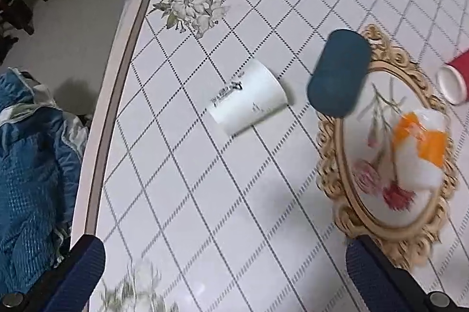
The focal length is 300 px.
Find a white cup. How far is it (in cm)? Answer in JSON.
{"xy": [248, 105], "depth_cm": 35.6}
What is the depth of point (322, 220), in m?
0.35
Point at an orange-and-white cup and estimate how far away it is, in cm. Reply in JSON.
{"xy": [419, 149], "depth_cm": 28.5}
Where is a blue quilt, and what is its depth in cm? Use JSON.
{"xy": [15, 189], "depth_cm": 69.0}
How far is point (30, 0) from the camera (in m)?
1.94
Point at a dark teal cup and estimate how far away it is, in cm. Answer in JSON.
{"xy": [338, 79], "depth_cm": 33.9}
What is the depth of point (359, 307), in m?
0.30
